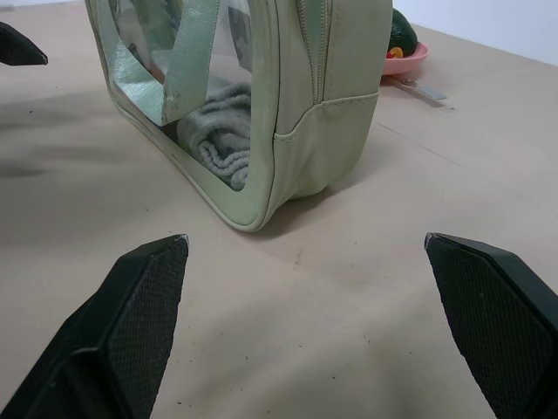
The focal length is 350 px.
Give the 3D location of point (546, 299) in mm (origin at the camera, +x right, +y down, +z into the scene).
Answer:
(50, 17, 63)

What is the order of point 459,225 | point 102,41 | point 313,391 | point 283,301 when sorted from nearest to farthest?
point 313,391 < point 283,301 < point 459,225 < point 102,41

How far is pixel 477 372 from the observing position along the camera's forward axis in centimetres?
7.6

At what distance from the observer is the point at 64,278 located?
0.587ft

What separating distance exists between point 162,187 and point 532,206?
26.6 cm

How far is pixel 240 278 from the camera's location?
18.6 centimetres

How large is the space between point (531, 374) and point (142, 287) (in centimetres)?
7.5

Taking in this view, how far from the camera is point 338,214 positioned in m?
0.23

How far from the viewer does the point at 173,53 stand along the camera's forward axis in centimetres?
18.6

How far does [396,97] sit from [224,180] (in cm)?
25.6

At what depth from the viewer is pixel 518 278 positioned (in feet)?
0.22

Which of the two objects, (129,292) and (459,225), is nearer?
(129,292)

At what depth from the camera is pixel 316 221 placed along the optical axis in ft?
0.73

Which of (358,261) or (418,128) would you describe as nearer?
(358,261)

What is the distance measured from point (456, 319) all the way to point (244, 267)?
0.405ft

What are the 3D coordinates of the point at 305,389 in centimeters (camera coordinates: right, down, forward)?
(1.3, 7.6, 14.3)

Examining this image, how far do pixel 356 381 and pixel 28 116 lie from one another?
1.107 ft

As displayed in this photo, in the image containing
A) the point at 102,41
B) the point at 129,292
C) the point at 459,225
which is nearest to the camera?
the point at 129,292

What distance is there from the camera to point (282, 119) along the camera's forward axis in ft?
0.53

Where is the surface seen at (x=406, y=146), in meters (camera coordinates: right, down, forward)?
(0.117, -0.056, 0.302)

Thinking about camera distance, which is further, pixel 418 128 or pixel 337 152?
pixel 418 128

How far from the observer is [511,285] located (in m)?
0.07

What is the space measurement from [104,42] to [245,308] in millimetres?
246
